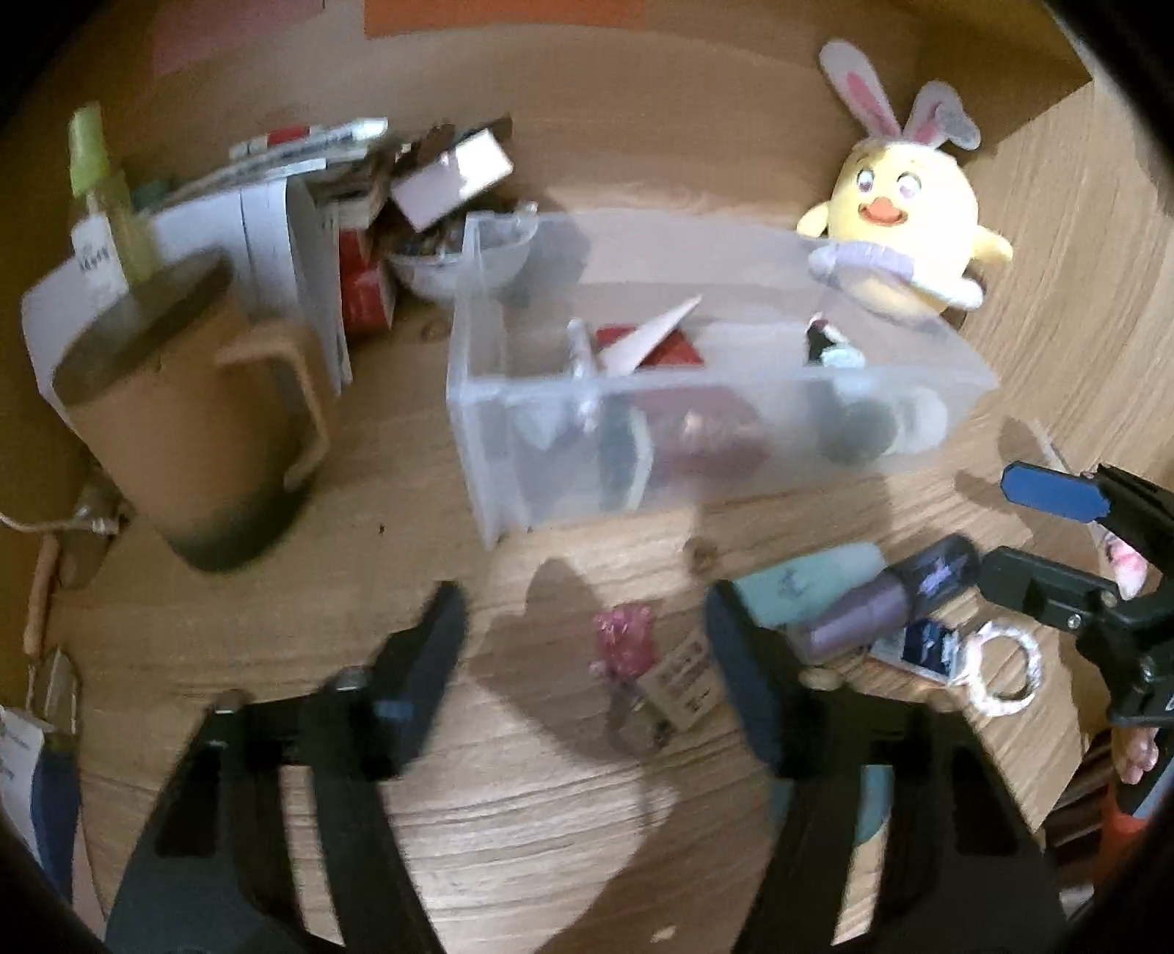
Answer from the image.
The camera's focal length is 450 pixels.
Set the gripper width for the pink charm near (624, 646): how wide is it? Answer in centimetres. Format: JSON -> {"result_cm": 2.1}
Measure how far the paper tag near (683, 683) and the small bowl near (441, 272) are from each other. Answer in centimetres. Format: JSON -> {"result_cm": 25.0}
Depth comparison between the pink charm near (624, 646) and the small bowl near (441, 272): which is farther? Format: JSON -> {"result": "small bowl"}
